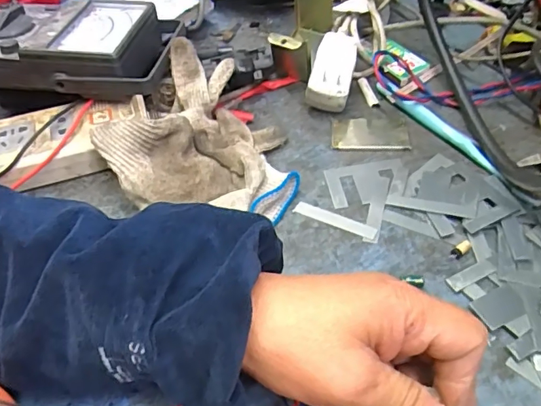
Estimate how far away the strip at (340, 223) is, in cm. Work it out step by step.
Opposite edges: (296, 205), (375, 235)
Actual span ≈ 6.5 cm
Span in pixels = √((375 - 296)² + (235 - 205)²) = 85 px
Focal length ≈ 500 px
Distance = focal length · actual span / span in pixels = 500 · 6.5 / 85 = 38.2 cm
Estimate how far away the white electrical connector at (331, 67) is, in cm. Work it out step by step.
Opposite edges: (341, 32), (322, 110)
Actual span ≈ 7.5 cm
Span in pixels = √((341 - 322)² + (110 - 32)²) = 80 px
Distance = focal length · actual span / span in pixels = 500 · 7.5 / 80 = 46.9 cm
